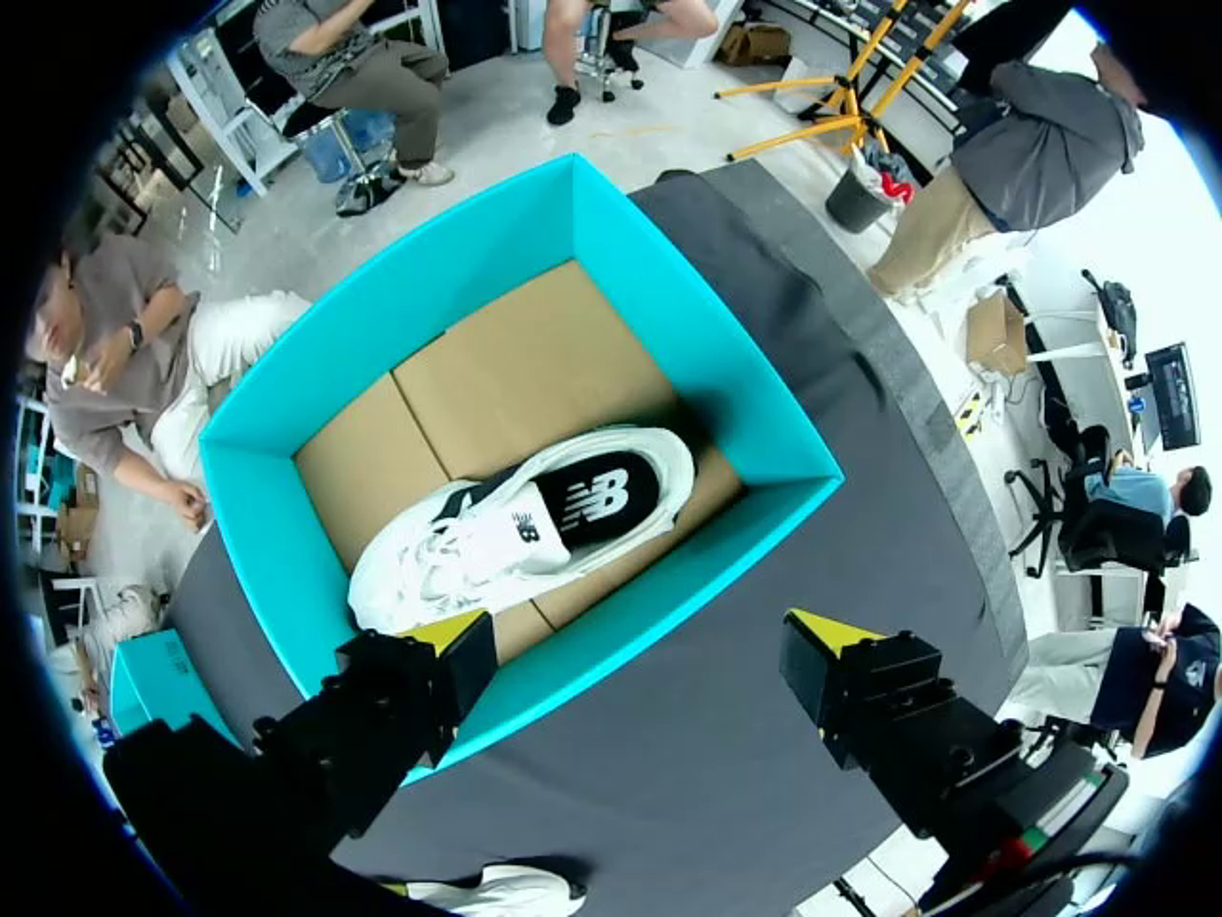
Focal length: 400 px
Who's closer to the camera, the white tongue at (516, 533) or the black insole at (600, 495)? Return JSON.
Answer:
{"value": "white tongue"}
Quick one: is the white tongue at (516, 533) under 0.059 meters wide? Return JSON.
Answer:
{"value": true}
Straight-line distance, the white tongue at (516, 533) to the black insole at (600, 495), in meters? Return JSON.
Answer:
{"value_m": 0.078}
